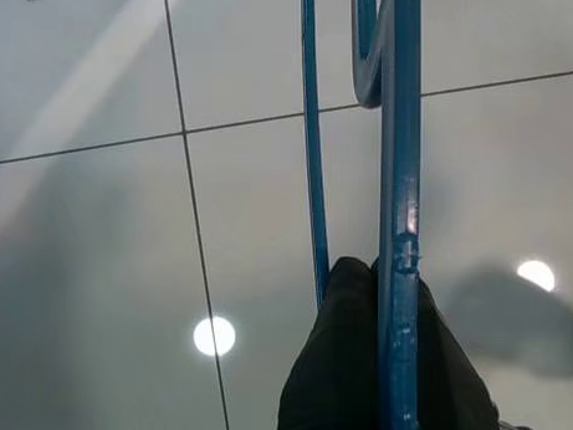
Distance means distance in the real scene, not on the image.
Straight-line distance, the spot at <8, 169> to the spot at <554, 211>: 748 millimetres.
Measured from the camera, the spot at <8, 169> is 734 millimetres away.
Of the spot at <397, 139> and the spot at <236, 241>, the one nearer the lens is the spot at <397, 139>.
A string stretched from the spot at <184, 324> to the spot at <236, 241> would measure 133 millimetres.
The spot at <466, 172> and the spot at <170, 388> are 489 millimetres apart.
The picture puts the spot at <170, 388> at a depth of 692 millimetres.
